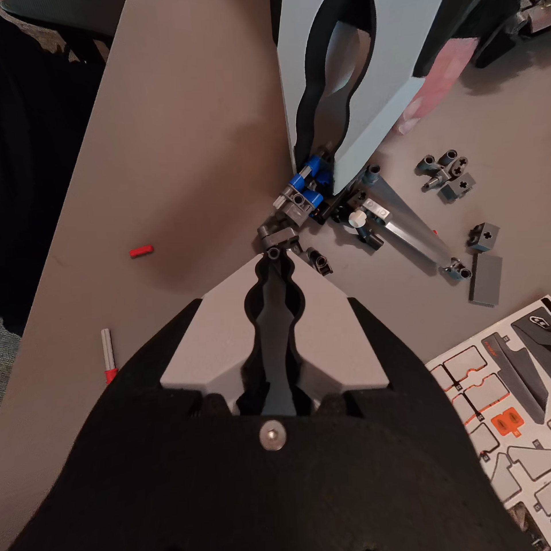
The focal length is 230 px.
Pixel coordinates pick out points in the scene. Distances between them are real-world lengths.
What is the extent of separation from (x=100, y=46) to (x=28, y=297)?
3.987 feet

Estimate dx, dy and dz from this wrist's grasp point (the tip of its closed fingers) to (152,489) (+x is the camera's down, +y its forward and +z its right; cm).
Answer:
(5.4, -11.1, -2.3)

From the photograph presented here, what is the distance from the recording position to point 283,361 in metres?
0.153

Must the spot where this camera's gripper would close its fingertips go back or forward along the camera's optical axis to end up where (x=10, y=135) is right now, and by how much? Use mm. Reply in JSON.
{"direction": "forward", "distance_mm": 79}

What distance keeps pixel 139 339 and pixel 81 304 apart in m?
0.049

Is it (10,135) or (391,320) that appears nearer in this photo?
(391,320)

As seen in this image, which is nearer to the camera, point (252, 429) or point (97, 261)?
point (252, 429)

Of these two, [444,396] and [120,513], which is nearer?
[120,513]

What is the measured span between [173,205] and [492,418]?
0.814 ft

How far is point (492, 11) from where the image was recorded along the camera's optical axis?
8.7cm

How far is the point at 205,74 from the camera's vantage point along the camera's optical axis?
18.1 cm

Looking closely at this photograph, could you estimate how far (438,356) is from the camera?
0.486 ft

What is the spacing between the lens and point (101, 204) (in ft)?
0.562

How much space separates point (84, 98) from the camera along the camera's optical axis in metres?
0.320

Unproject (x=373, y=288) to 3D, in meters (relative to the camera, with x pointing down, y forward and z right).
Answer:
(0.009, 0.156, 0.066)

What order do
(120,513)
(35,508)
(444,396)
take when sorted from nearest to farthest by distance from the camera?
(120,513)
(444,396)
(35,508)

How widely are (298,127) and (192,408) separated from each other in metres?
0.140

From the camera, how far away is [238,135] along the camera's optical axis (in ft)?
0.571

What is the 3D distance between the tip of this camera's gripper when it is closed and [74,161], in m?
0.303

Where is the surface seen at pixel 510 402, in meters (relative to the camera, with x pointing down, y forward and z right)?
(0.077, 0.139, 0.142)

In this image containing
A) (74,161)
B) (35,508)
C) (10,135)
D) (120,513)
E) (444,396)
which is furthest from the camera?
(74,161)

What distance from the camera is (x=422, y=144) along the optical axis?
0.167 metres

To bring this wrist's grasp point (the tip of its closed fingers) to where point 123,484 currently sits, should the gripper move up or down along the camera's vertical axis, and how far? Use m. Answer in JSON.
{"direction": "down", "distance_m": 0.053}

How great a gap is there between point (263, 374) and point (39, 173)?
1.055ft

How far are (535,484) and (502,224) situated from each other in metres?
0.155

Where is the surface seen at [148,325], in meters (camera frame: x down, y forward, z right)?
(0.034, 0.159, -0.088)

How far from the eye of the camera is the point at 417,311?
6.01 inches
